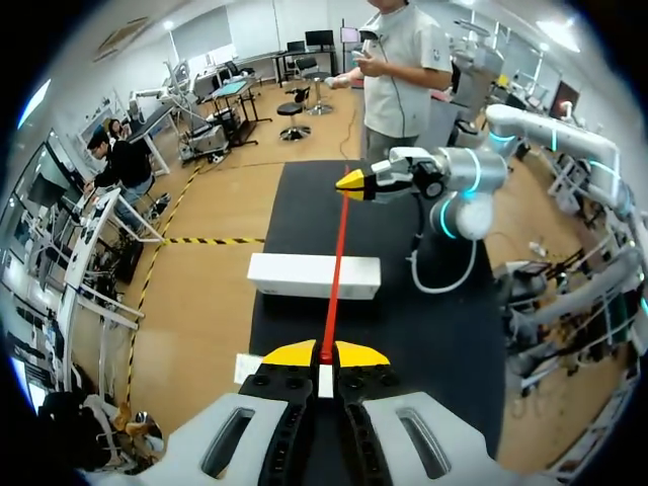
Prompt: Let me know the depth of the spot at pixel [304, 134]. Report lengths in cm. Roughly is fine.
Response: It's roughly 218cm from the lens.

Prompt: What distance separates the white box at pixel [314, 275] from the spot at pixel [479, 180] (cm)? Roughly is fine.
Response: approx 40cm

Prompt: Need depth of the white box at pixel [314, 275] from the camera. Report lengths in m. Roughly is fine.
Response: 0.43m, roughly.

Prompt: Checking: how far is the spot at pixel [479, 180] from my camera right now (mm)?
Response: The camera is 349mm from the spot at pixel [479, 180].

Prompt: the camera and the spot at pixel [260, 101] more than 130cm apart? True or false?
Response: True.

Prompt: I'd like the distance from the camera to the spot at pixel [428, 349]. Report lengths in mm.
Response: That's 438mm.

